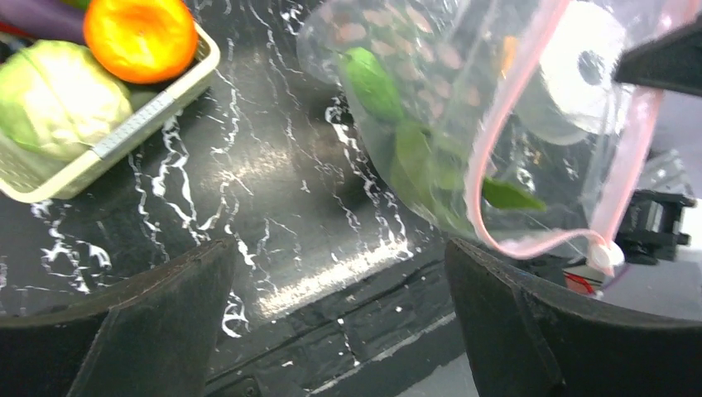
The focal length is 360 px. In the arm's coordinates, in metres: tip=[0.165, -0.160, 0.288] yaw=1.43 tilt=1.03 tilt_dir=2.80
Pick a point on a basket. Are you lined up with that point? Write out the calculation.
Basket: at (27, 186)
Spot straight below the gripper: (266, 243)
Offset right in the image ≈ -0.203 m
Offset up in the image ≈ 0.046 m
Image right, in the arm's axes = (cos(yaw), sin(yaw)) = (cos(1.43), sin(1.43)) = (0.140, 0.990)
Image up, in the arm's axes = (-sin(yaw), cos(yaw)) = (-0.990, 0.140)
Move = offset right × image right + offset up × image up = -0.203 × (0.140, 0.990) + 0.046 × (-0.990, 0.140) = (-0.074, -0.195) m
Target = tip + move = (0.165, -0.160) + (-0.074, -0.195) = (0.091, -0.355) m
Length of the move = √((-0.074)² + (-0.195)²) = 0.209 m
Lined up (within 0.02 m)? 0.209 ≥ 0.02, so no
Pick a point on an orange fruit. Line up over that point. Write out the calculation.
Orange fruit: at (140, 33)
Spot straight below the gripper: (266, 243)
Offset right in the image ≈ -0.118 m
Offset up in the image ≈ 0.168 m
Image right, in the arm's axes = (cos(yaw), sin(yaw)) = (cos(1.43), sin(1.43)) = (0.140, 0.990)
Image up, in the arm's axes = (-sin(yaw), cos(yaw)) = (-0.990, 0.140)
Move = offset right × image right + offset up × image up = -0.118 × (0.140, 0.990) + 0.168 × (-0.990, 0.140) = (-0.183, -0.093) m
Target = tip + move = (0.165, -0.160) + (-0.183, -0.093) = (-0.018, -0.253) m
Length of the move = √((-0.183)² + (-0.093)²) = 0.205 m
Lined up already (within 0.02 m)? 0.205 ≥ 0.02, so no
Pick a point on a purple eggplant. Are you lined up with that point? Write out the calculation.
Purple eggplant: at (47, 18)
Spot straight below the gripper: (266, 243)
Offset right in the image ≈ -0.198 m
Offset up in the image ≈ 0.190 m
Image right, in the arm's axes = (cos(yaw), sin(yaw)) = (cos(1.43), sin(1.43)) = (0.140, 0.990)
Image up, in the arm's axes = (-sin(yaw), cos(yaw)) = (-0.990, 0.140)
Move = offset right × image right + offset up × image up = -0.198 × (0.140, 0.990) + 0.190 × (-0.990, 0.140) = (-0.216, -0.169) m
Target = tip + move = (0.165, -0.160) + (-0.216, -0.169) = (-0.051, -0.329) m
Length of the move = √((-0.216)² + (-0.169)²) = 0.274 m
Lined up (within 0.02 m)? 0.274 ≥ 0.02, so no
